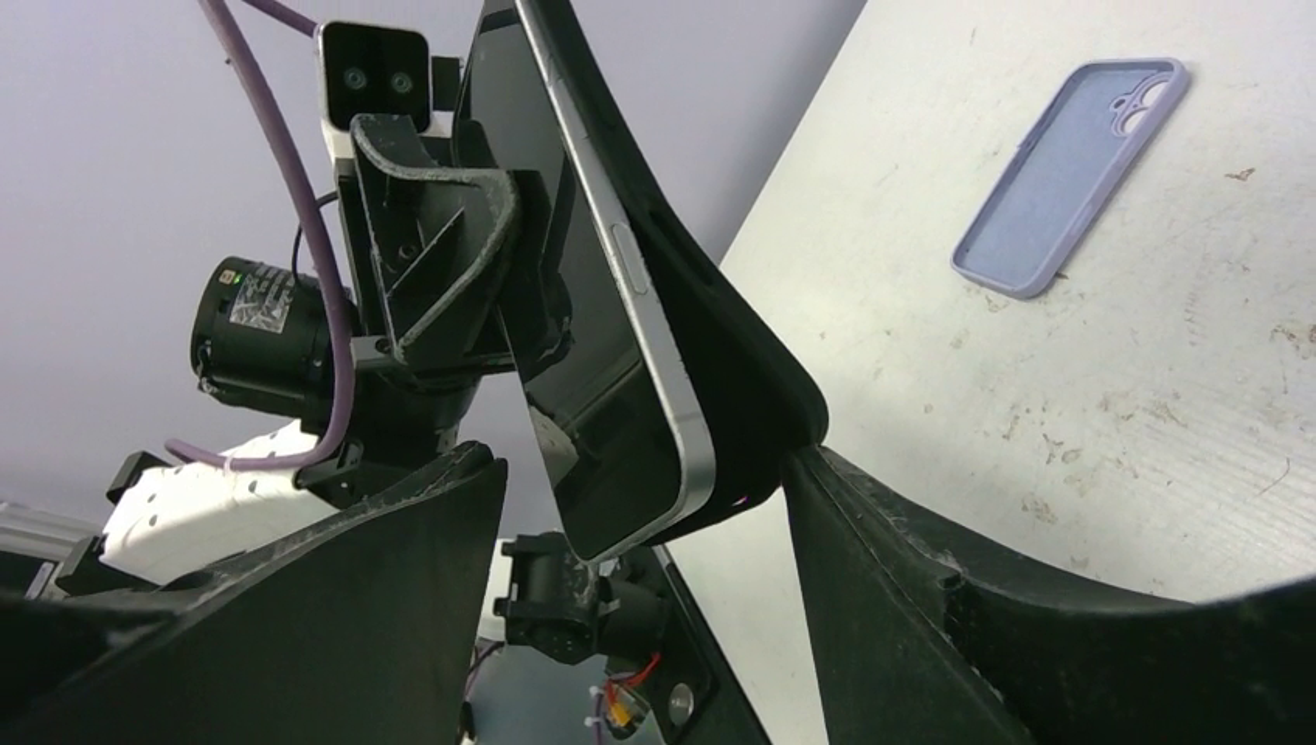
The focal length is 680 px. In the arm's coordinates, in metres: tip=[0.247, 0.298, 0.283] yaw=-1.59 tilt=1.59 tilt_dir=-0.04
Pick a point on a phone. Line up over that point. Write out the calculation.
Phone: at (606, 381)
Where the gripper would land: (639, 453)
Offset right in the picture ≈ 0.005 m, ignoring height (the point only appears left of the landing spot because of the viewpoint)
Offset up in the picture ≈ 0.012 m
Picture right, in the arm's axes = (cos(yaw), sin(yaw)) = (cos(-1.59), sin(-1.59)) = (-0.019, -1.000)
Picture up, in the arm's axes = (-sin(yaw), cos(yaw)) = (1.000, -0.019)
Move = offset right * picture right + offset up * picture up = 0.005 * (-0.019, -1.000) + 0.012 * (1.000, -0.019) = (0.012, -0.005) m
Target = tip + move = (0.247, 0.298) + (0.012, -0.005) = (0.259, 0.293) m
Length of the move = sqrt(0.012^2 + (-0.005)^2) = 0.013 m
Lined up before moving (within 0.02 m)? 0.013 < 0.02, so yes
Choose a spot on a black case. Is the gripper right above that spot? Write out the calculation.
Black case: at (761, 396)
Where the gripper would land: (639, 453)
Offset right in the picture ≈ 0.025 m
Offset up in the picture ≈ 0.006 m
Picture right, in the arm's axes = (cos(yaw), sin(yaw)) = (cos(-1.59), sin(-1.59)) = (-0.019, -1.000)
Picture up, in the arm's axes = (-sin(yaw), cos(yaw)) = (1.000, -0.019)
Move = offset right * picture right + offset up * picture up = 0.025 * (-0.019, -1.000) + 0.006 * (1.000, -0.019) = (0.006, -0.025) m
Target = tip + move = (0.247, 0.298) + (0.006, -0.025) = (0.253, 0.273) m
Length of the move = sqrt(0.006^2 + (-0.025)^2) = 0.026 m
Lined up (within 0.02 m)? 0.026 >= 0.02, so no
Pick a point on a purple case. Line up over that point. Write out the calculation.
Purple case: at (1111, 104)
Where the gripper would land: (639, 453)
Offset right in the picture ≈ 0.101 m
Offset up in the picture ≈ 0.303 m
Picture right, in the arm's axes = (cos(yaw), sin(yaw)) = (cos(-1.59), sin(-1.59)) = (-0.019, -1.000)
Picture up, in the arm's axes = (-sin(yaw), cos(yaw)) = (1.000, -0.019)
Move = offset right * picture right + offset up * picture up = 0.101 * (-0.019, -1.000) + 0.303 * (1.000, -0.019) = (0.301, -0.107) m
Target = tip + move = (0.247, 0.298) + (0.301, -0.107) = (0.548, 0.191) m
Length of the move = sqrt(0.301^2 + (-0.107)^2) = 0.319 m
Lined up before moving (within 0.02 m)? 0.319 >= 0.02, so no
